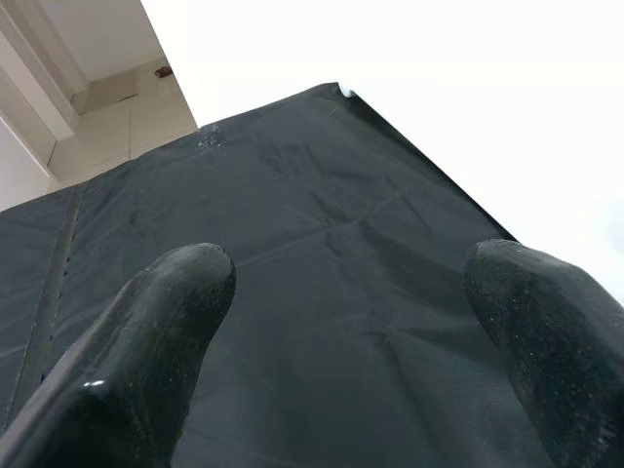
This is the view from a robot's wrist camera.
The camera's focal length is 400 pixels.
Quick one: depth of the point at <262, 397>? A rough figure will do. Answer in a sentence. The distance from the camera to the point at <262, 397> is 27 cm.
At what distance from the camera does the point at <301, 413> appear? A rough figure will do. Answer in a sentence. The depth at the point at <301, 413> is 26 cm.
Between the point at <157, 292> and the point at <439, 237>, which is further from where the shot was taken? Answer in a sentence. In terms of distance to the camera, between the point at <439, 237> and the point at <157, 292> the larger belongs to the point at <439, 237>.
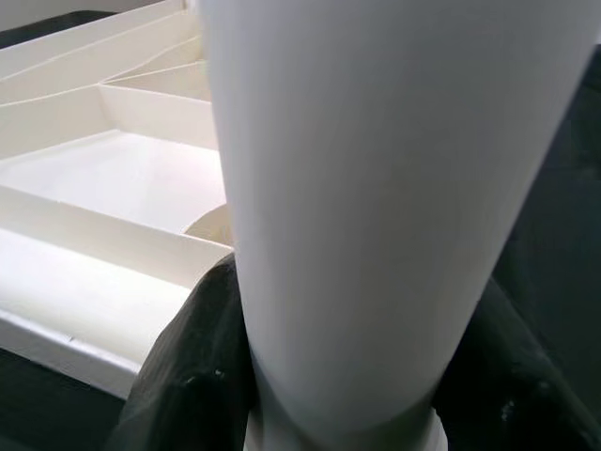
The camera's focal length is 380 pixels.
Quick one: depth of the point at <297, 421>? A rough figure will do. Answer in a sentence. The distance from the camera to the point at <297, 421> is 6 cm.
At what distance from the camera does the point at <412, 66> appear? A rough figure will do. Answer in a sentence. The depth at the point at <412, 66> is 4 cm.
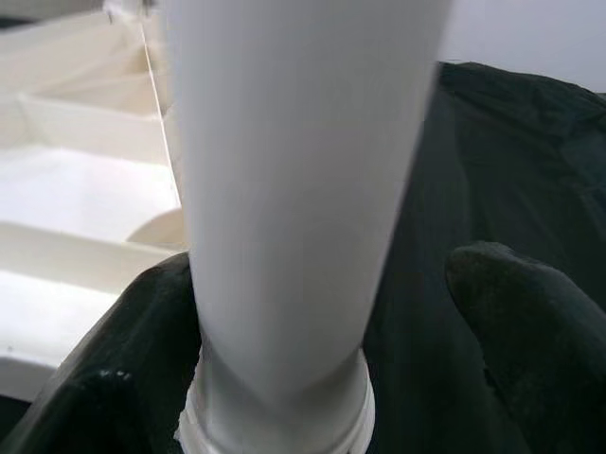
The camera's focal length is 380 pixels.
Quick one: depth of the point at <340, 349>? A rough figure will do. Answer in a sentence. The distance from the camera to the point at <340, 349> is 7 cm.
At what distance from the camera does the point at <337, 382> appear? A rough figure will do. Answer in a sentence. The depth at the point at <337, 382> is 8 cm.
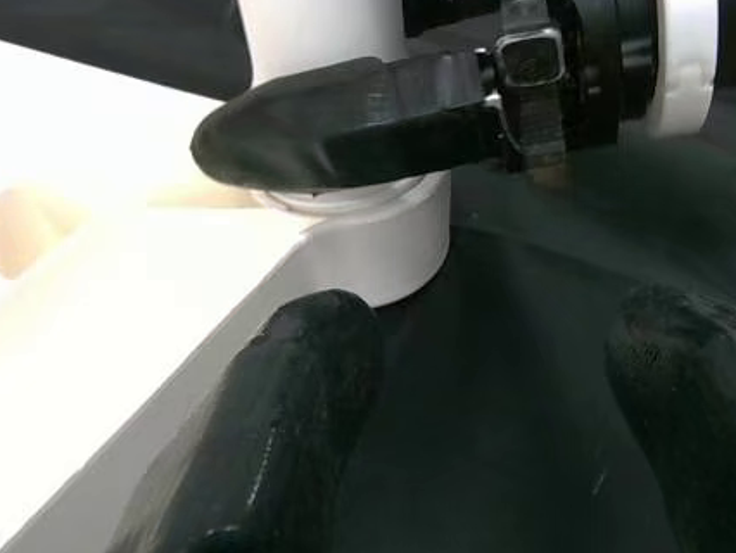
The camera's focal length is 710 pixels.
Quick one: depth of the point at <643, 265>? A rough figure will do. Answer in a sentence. The distance from the camera to the point at <643, 265> is 22 cm.
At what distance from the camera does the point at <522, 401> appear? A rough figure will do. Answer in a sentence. The depth at the point at <522, 401> is 19 cm.
